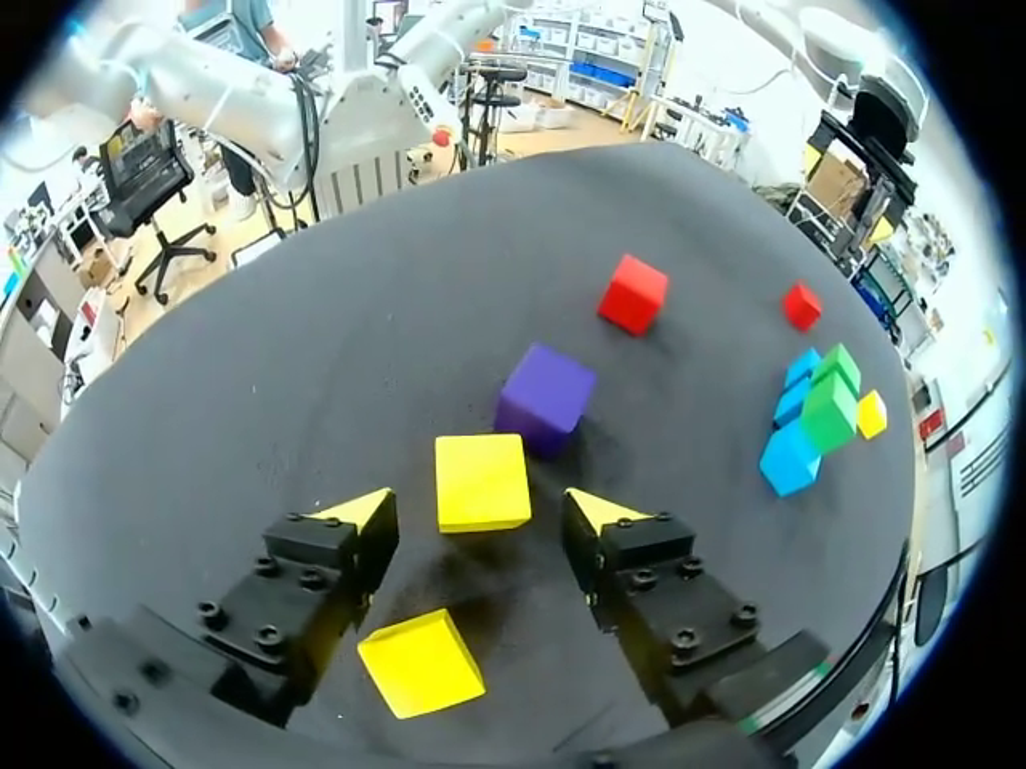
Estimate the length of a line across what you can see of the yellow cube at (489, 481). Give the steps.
True size ~ 3.0 cm
Opposite edges: (436, 486), (527, 479)
Size in the image = sqrt((527 - 436)**2 + (486 - 479)**2) = 91 px
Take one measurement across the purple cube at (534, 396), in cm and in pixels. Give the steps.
True size ~ 3.2 cm
Opposite edges: (505, 382), (581, 420)
Size in the image = sqrt((581 - 505)**2 + (420 - 382)**2) = 85 px
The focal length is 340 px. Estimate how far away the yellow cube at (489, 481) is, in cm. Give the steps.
Depth = focal length * true size / size in the image = 340 * 3.0 / 91 = 11.2 cm
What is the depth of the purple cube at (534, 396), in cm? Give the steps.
Depth = focal length * true size / size in the image = 340 * 3.2 / 85 = 12.8 cm
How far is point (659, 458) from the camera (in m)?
0.149
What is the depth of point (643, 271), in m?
0.178
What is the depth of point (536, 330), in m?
0.184
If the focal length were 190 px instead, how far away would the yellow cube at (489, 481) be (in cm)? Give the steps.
Depth = focal length * true size / size in the image = 190 * 3.0 / 91 = 6.3 cm
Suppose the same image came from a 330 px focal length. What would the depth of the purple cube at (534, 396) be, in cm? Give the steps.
Depth = focal length * true size / size in the image = 330 * 3.2 / 85 = 12.4 cm
